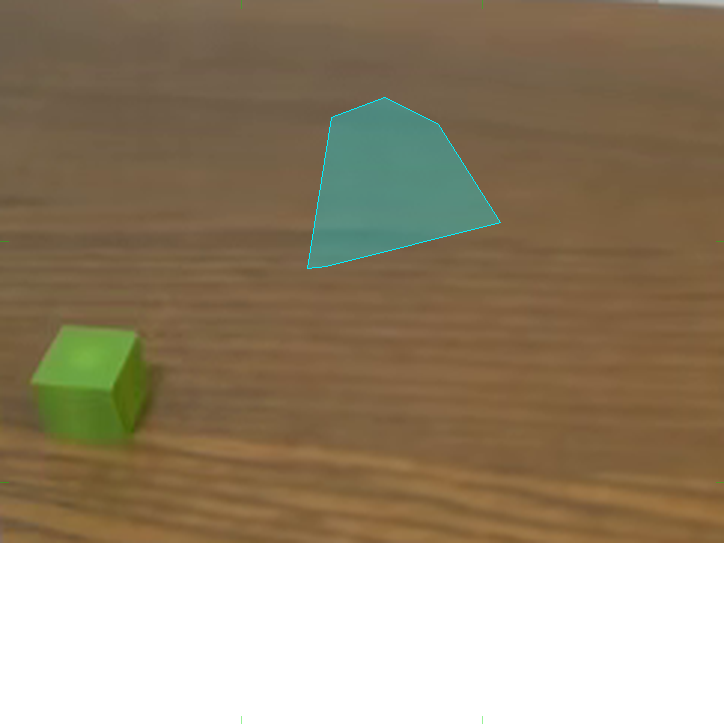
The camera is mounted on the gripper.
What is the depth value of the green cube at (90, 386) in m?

0.310

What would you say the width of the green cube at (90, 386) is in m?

0.037

